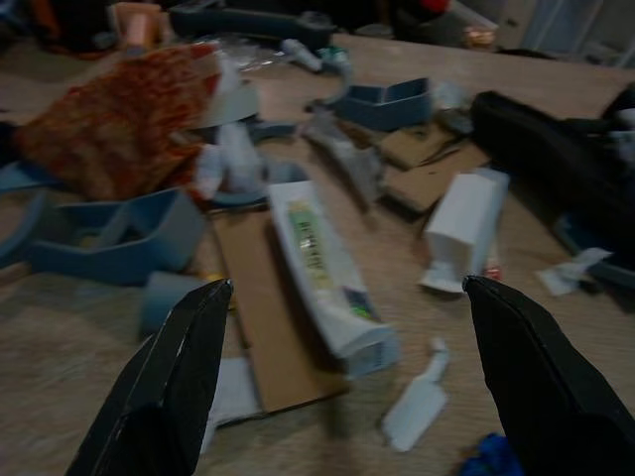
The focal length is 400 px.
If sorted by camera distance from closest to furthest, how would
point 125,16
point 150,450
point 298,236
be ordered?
1. point 150,450
2. point 298,236
3. point 125,16

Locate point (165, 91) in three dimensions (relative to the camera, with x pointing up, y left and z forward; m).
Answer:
(0.087, 0.094, 0.245)

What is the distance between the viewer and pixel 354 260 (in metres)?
0.24

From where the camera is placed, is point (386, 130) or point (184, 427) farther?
point (386, 130)

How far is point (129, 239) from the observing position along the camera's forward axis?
23.4 centimetres

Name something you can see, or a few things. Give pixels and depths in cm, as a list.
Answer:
- white tube (327, 273): 20.6 cm

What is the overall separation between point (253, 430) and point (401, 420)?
62mm

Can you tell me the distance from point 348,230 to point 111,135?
162 millimetres

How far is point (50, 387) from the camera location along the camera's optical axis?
0.17 metres

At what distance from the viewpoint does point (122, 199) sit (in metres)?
0.25

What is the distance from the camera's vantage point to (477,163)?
314 mm

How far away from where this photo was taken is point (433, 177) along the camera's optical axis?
298 millimetres

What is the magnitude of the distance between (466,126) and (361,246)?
169 millimetres

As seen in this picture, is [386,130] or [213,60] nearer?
[213,60]

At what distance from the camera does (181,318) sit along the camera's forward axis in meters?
0.08

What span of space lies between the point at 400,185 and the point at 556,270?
0.11 metres

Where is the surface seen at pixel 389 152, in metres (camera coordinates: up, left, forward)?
(0.064, -0.057, 0.315)

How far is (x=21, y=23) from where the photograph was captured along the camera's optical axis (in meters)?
0.43
